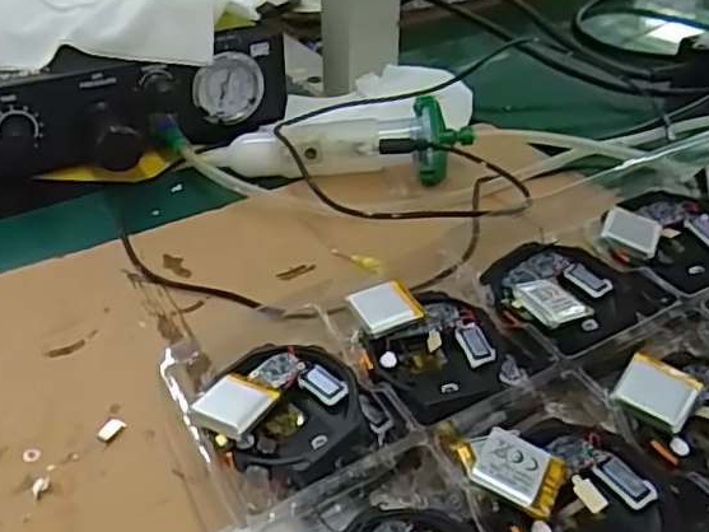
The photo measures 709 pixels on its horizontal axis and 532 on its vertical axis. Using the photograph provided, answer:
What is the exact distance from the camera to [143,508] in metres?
0.251

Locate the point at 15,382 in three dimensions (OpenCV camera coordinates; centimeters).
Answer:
(-13.8, 4.7, 29.5)

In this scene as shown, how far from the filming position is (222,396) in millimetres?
233

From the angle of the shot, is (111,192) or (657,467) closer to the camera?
(657,467)

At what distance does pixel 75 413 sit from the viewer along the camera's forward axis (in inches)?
11.14

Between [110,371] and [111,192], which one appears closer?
[110,371]

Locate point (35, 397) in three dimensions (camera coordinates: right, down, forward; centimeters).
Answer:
(-12.7, 5.2, 28.8)

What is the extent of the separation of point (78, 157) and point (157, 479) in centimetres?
23.3

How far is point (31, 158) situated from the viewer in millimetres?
413

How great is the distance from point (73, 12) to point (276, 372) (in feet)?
0.950

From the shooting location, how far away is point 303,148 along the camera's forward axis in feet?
1.303

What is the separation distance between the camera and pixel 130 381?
29.6 centimetres

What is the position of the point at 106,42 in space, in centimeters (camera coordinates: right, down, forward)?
(-13.9, -12.5, 40.1)

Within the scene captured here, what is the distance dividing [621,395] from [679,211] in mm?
114

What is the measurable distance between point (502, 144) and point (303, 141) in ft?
0.370

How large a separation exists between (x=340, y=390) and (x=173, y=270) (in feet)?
0.472

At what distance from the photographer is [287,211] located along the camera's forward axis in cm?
39.2

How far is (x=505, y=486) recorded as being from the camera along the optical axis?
211mm

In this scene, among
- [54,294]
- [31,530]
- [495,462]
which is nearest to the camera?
[495,462]

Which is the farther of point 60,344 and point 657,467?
point 60,344

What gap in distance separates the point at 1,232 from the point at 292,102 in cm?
19.2

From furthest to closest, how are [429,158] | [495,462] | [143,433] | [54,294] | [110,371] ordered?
1. [429,158]
2. [54,294]
3. [110,371]
4. [143,433]
5. [495,462]

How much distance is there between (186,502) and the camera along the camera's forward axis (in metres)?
0.251
